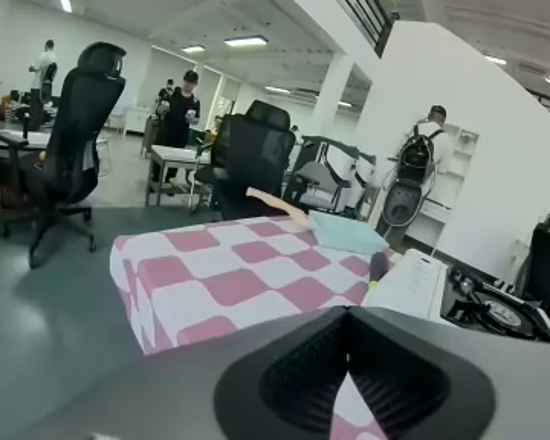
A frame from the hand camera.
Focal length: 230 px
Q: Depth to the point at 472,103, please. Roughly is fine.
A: Its depth is about 213 centimeters.
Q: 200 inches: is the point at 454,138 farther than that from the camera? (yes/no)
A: no
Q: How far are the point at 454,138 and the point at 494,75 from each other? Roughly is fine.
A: It comes to 118 centimeters.
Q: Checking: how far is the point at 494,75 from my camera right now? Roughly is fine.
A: Depth: 184 centimeters.
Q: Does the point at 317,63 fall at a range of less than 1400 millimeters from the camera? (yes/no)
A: no
